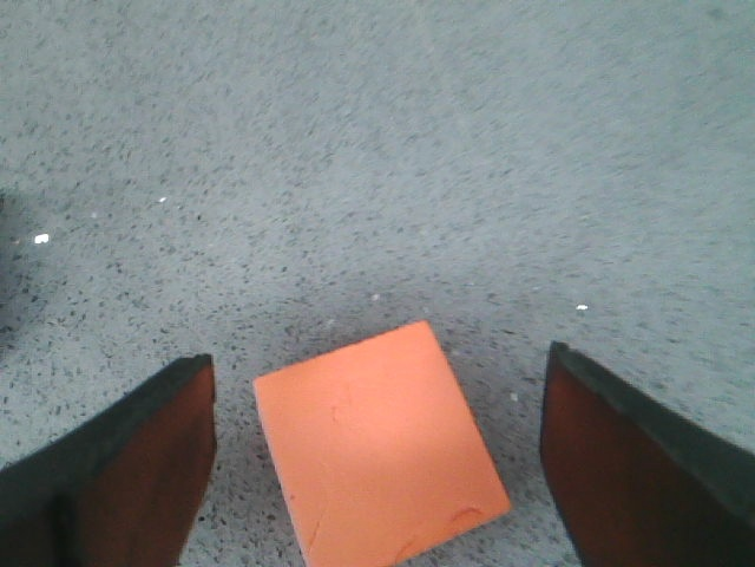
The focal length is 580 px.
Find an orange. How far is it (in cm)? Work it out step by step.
Pixel: (378, 454)
Endpoints: (281, 486), (474, 419)
Span in pixels = √((474 − 281)² + (486 − 419)²) = 204 px
True span ≈ 6.1 cm
Distance from the camera = focal length × true span ÷ span in pixels = 580 × 6.1 ÷ 204 = 17.3 cm
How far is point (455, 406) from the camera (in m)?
0.18
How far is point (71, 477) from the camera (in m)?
0.07
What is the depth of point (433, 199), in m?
0.29
